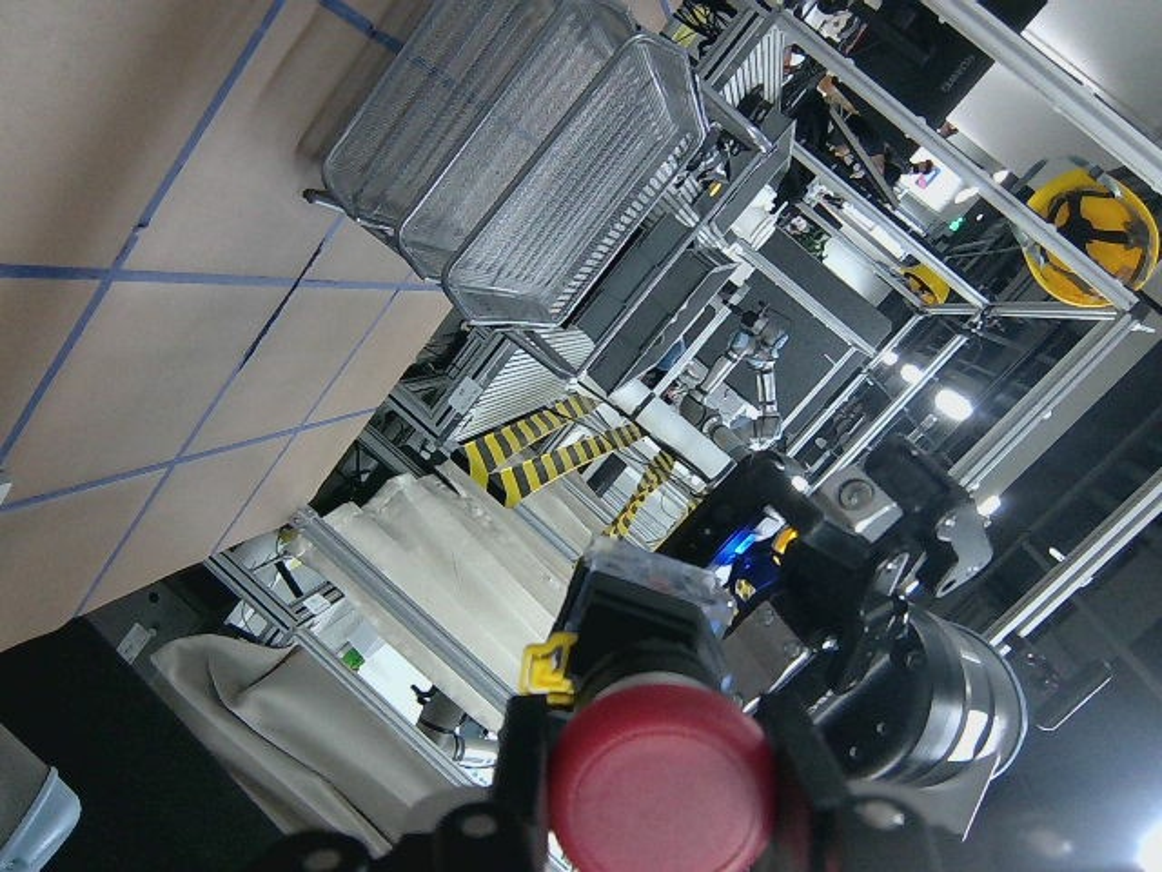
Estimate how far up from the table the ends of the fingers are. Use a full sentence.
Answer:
To bring its tips level with the table, the hand must descend 40.0 cm.
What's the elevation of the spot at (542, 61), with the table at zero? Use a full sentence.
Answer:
Relative to the table, the height of the spot at (542, 61) is 11.3 cm.
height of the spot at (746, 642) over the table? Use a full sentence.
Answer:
Measured up from the table, the spot at (746, 642) is at 42.2 cm.
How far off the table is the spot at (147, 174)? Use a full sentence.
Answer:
Measured up from the table, the spot at (147, 174) is at 0.0 cm.
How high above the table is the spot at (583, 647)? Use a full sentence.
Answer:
Relative to the table, the height of the spot at (583, 647) is 38.0 cm.
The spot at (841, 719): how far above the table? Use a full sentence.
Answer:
The spot at (841, 719) is 47.0 cm above the table.
